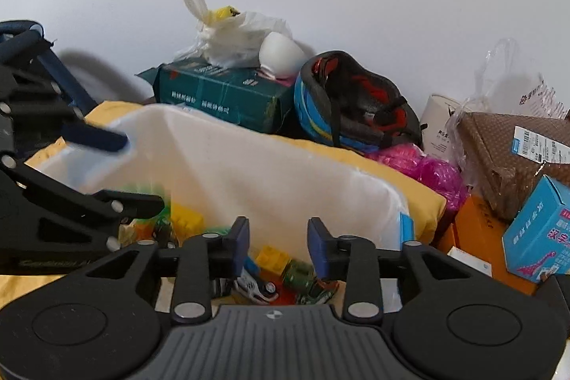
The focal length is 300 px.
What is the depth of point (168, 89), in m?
0.56
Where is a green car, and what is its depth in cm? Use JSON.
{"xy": [302, 275], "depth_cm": 26.0}
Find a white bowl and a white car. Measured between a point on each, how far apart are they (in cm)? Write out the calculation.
White bowl: pixel (279, 52), depth ~ 53.2 cm
White car: pixel (256, 287), depth ~ 23.4 cm
Difference across the image ~ 30.2 cm
Depth difference = 53.2 - 23.4 = 29.8 cm
Total distance = sqrt(difference across the image**2 + depth difference**2) = sqrt(30.2**2 + 29.8**2) = 42.4 cm
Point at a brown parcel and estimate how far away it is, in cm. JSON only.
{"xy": [520, 158], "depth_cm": 28.9}
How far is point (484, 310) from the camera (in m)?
0.05
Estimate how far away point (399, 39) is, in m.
0.52
